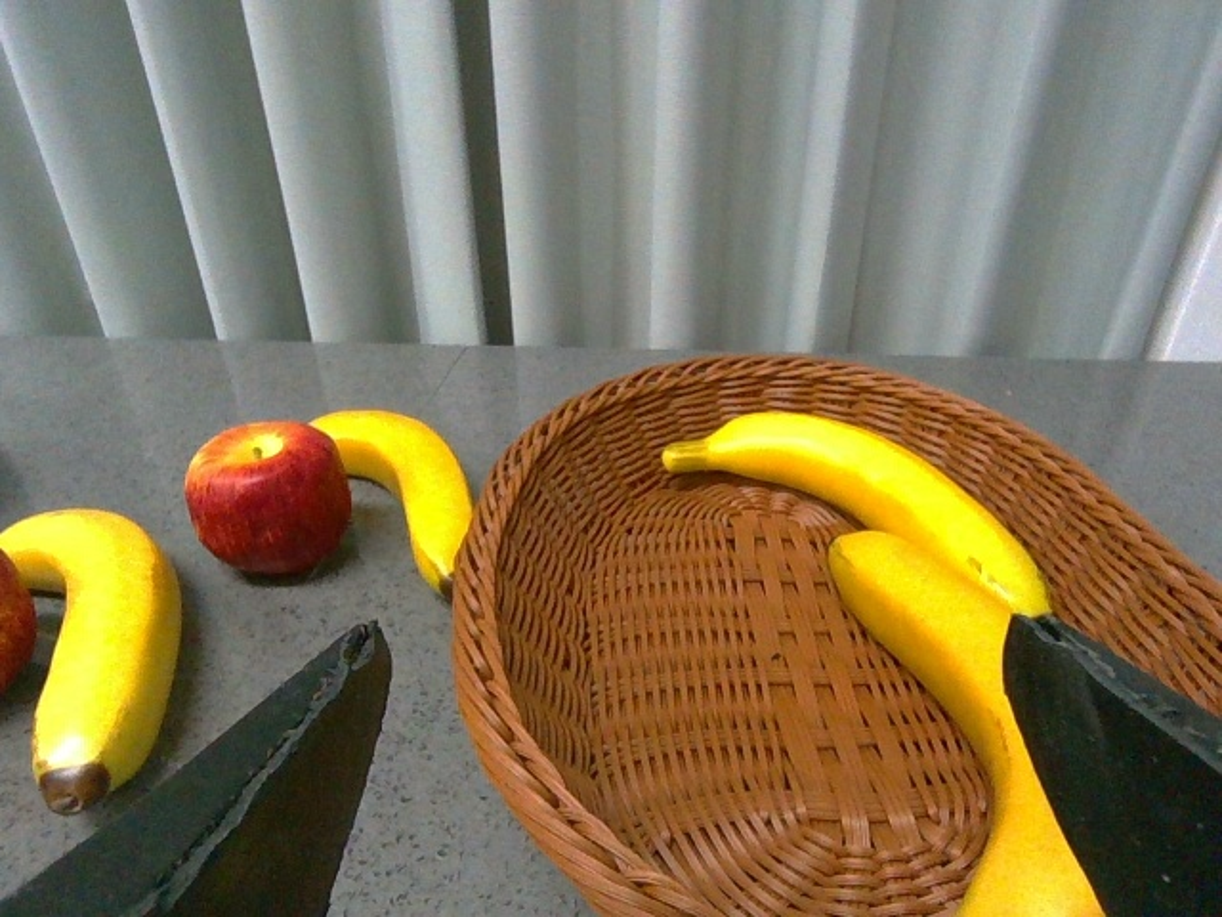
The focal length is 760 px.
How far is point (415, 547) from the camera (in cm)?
35.0
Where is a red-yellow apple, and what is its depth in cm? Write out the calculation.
Pixel: (264, 488)
Endpoints: (268, 421), (268, 574)
Size in the image = 574 − 421 = 153 px
Real size ≈ 7.3 cm
Depth = focal length × real size / size in the image = 760 × 7.3 / 153 = 36.3 cm
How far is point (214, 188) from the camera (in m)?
0.59
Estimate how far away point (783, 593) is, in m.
0.34
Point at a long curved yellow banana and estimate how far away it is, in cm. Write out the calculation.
Pixel: (842, 463)
Endpoints: (719, 430), (1031, 556)
Size in the image = √((1031 − 719)² + (556 − 430)²) = 336 px
Real size ≈ 15.8 cm
Depth = focal length × real size / size in the image = 760 × 15.8 / 336 = 35.7 cm
